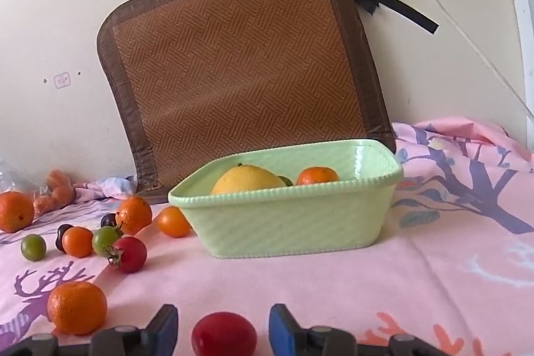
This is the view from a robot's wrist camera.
If the wrist camera rolled 180 degrees about its lens axis, on which side of the yellow fruit near (246, 180) would the stemmed red tomato near (129, 253) appear, left or right?

right

Would denying that the stemmed red tomato near (129, 253) is to the right of the yellow fruit near (246, 180) be a mistake?

no

